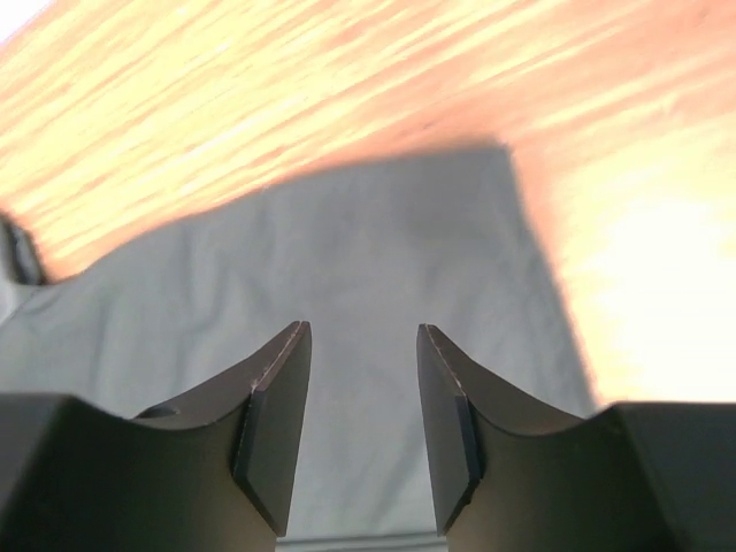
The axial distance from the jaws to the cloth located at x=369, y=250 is 3.9 inches.
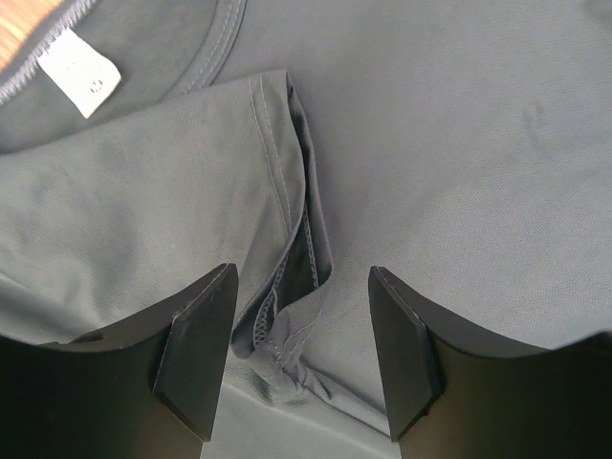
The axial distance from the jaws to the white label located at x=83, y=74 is 2.8 inches.
